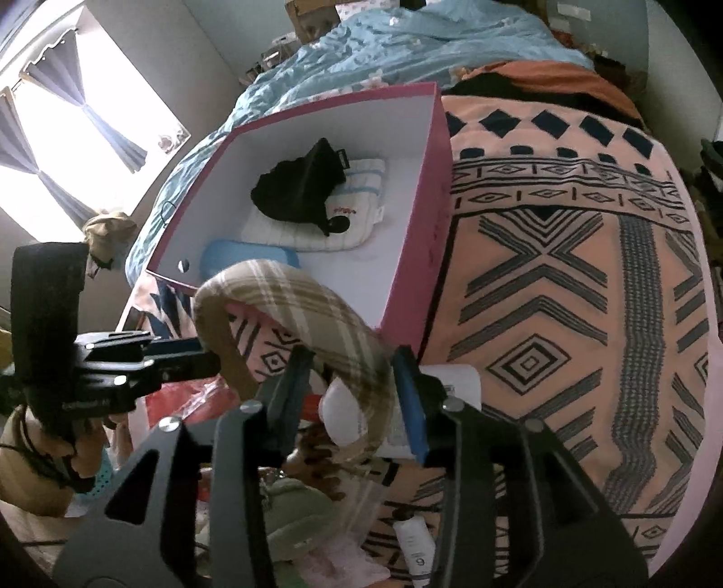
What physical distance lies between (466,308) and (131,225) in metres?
2.169

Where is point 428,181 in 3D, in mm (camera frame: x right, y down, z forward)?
(51, -69, 171)

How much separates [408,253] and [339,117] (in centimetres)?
21.5

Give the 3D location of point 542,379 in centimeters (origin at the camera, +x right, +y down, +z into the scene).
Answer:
(14.3, 7.0, 16.5)

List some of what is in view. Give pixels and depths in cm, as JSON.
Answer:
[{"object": "pink box", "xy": [409, 289], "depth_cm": 15.7}]

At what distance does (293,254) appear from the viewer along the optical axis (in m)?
0.279

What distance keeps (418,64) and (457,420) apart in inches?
30.87

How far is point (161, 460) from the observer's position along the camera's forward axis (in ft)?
0.164

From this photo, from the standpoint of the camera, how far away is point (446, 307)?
22.1 cm

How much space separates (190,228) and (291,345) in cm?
20.0

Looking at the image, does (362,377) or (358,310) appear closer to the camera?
(362,377)

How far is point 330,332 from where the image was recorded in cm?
11.5

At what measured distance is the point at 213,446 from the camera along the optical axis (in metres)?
0.064

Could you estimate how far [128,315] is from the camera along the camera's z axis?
421mm

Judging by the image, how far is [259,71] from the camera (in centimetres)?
164.1

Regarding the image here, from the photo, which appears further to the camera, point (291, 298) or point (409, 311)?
point (409, 311)

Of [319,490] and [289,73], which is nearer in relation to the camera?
[319,490]

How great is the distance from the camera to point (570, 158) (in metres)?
0.226
